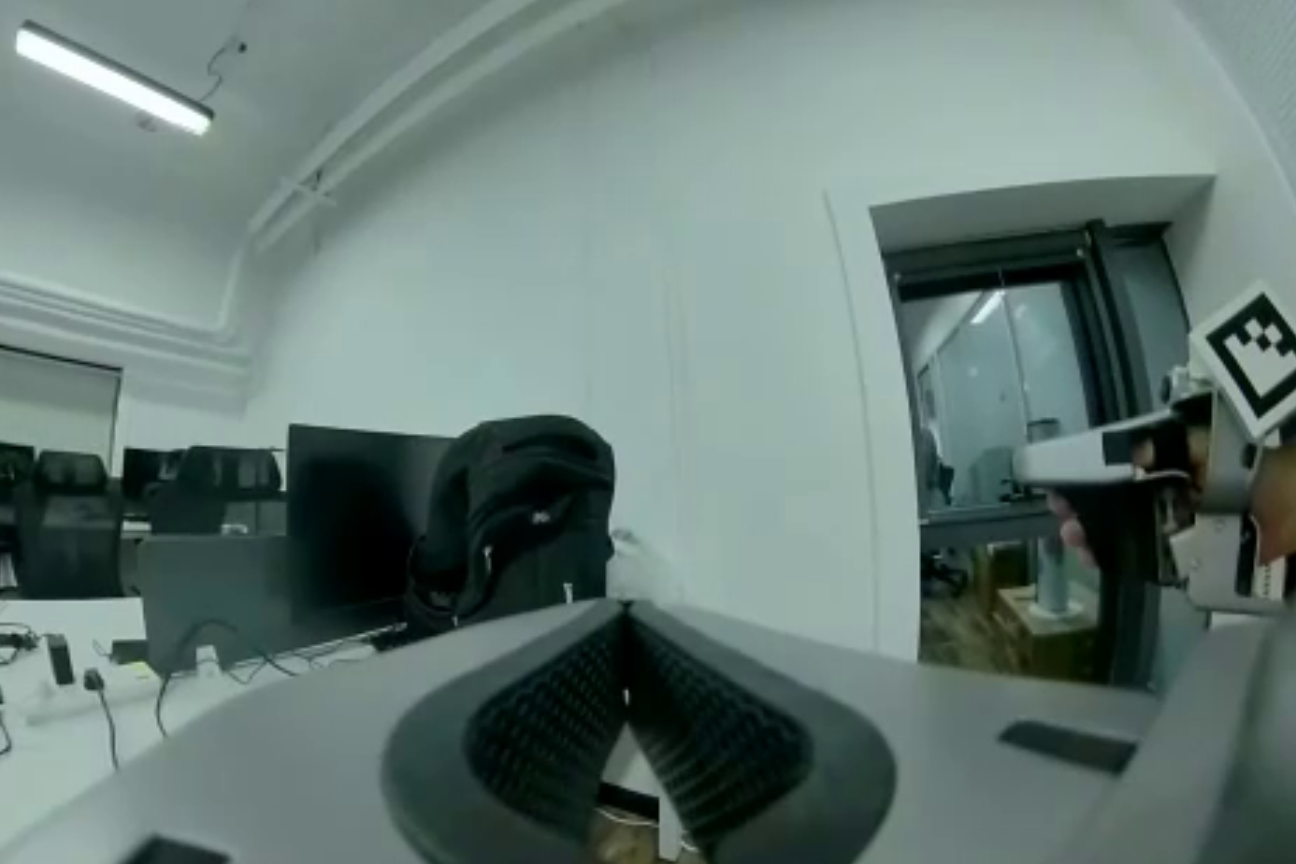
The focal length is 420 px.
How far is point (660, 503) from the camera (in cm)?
116.8
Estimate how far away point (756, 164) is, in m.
1.195
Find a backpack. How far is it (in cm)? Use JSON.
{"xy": [525, 500], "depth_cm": 58.6}
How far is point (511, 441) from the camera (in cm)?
58.3
